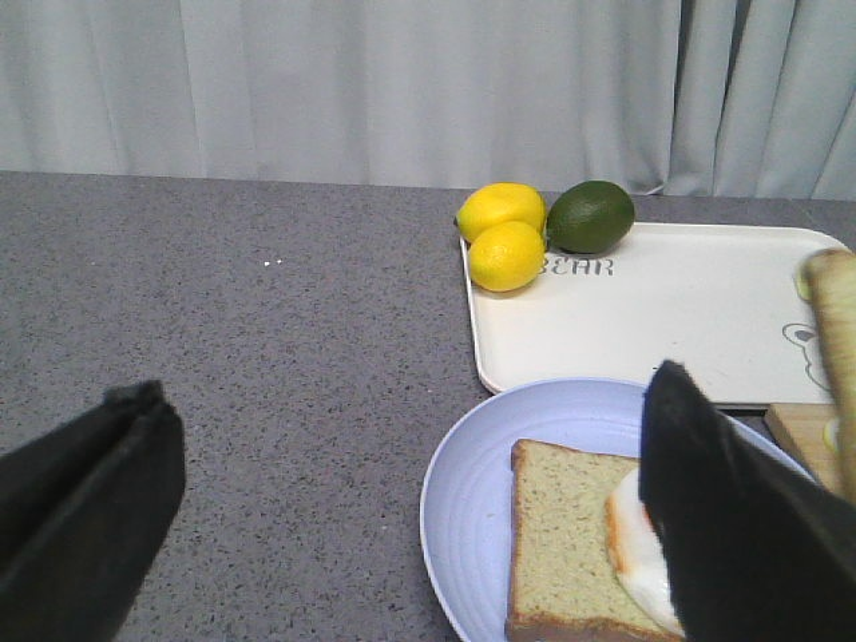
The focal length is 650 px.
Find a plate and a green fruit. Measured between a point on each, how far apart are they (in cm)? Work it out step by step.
Plate: pixel (593, 415), depth ≈ 42.5 cm
Green fruit: pixel (593, 214), depth ≈ 59.5 cm
Offset across the image ≈ 15.6 cm
Depth offset = 59.5 − 42.5 = 17.0 cm
Total distance = √(offset across the image² + depth offset²) = √(15.6² + 17.0²) = 23.1 cm
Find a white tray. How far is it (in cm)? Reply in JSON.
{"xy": [702, 297], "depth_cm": 58.3}
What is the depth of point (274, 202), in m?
0.698
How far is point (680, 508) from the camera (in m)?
0.091
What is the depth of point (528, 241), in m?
0.552
